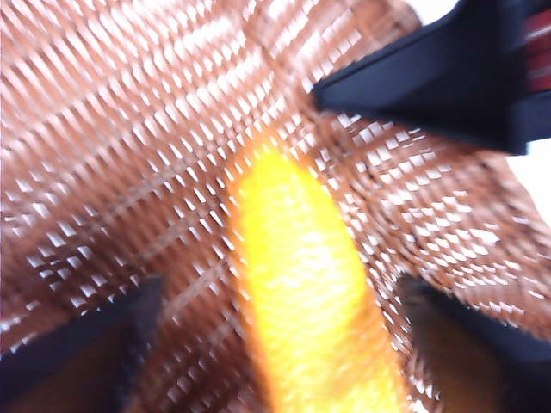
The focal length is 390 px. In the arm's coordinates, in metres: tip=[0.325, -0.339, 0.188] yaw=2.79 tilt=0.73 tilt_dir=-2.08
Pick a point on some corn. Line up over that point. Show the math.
Corn: at (310, 293)
Spot straight below the gripper: (281, 286)
Gap right in the image: about 0.002 m
Gap up in the image: about -0.007 m
Image right, in the arm's axes = (cos(yaw), sin(yaw)) = (cos(2.79), sin(2.79)) = (-0.939, 0.344)
Image up, in the arm's axes = (-sin(yaw), cos(yaw)) = (-0.344, -0.939)
Move = gap right * image right + gap up * image up = 0.002 * (-0.939, 0.344) + (-0.007) * (-0.344, -0.939) = (0.001, 0.007) m
Target = tip + move = (0.325, -0.339) + (0.001, 0.007) = (0.326, -0.332) m
Distance to move = sqrt(0.001^2 + 0.007^2) = 0.007 m
Already lined up (within 0.02 m)? 0.007 < 0.02, so yes
